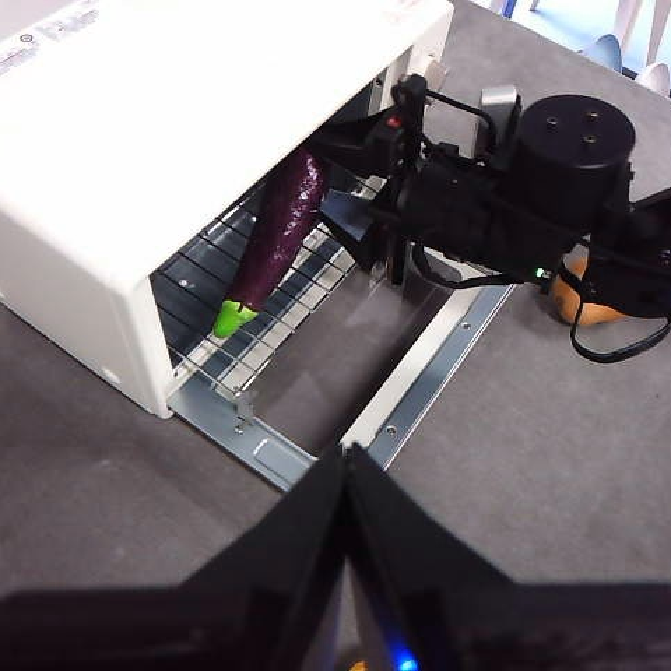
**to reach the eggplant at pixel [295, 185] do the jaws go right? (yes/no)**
No.

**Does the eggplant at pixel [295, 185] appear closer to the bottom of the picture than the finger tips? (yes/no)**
No.

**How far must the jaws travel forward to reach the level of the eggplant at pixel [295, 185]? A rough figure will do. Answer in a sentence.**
To be level with the eggplant at pixel [295, 185], the gripper must still advance 37 cm.

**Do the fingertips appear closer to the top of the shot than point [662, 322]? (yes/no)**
No.

